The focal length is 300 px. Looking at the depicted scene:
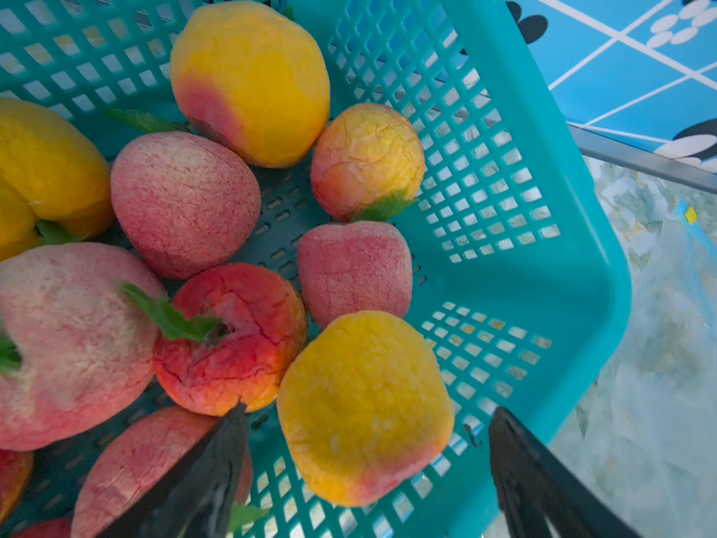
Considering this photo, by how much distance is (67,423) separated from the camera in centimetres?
11.3

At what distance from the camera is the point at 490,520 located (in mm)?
116

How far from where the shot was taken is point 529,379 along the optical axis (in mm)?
142

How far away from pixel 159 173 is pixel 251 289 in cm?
5.8

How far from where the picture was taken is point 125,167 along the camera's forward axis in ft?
0.411

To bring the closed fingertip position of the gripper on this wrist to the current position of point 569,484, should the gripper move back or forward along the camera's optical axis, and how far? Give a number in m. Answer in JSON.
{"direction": "back", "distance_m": 0.030}

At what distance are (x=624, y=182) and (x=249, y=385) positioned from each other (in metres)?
0.400

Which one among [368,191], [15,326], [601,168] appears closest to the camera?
[15,326]

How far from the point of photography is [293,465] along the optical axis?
0.535 ft

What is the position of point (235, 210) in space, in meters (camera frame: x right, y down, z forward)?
(-0.057, -0.026, 0.140)

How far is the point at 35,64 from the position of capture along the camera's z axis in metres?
0.130

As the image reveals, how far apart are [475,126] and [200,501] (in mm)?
180

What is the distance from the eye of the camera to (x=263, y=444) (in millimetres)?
186

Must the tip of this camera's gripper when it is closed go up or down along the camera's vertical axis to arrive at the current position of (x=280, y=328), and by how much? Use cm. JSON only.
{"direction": "up", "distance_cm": 2.2}

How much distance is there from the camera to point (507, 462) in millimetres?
86

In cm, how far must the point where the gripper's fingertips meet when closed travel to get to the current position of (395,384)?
1.8

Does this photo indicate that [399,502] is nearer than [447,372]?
Yes

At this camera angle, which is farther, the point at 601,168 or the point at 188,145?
the point at 601,168

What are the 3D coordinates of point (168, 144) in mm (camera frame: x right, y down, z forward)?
(-81, -50, 126)

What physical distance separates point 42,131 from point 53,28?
1.82 inches

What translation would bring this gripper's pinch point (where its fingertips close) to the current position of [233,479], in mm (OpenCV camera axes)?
(-38, 12, -6)

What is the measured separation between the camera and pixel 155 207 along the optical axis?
0.126 m

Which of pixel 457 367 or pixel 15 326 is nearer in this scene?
pixel 15 326

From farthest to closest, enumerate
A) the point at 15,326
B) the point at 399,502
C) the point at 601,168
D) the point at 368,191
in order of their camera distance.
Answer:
the point at 601,168 → the point at 368,191 → the point at 399,502 → the point at 15,326

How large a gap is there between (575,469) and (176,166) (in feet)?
1.208

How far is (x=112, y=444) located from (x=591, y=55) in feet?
1.261

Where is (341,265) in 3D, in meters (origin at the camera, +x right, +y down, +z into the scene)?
(-0.008, -0.002, 0.146)
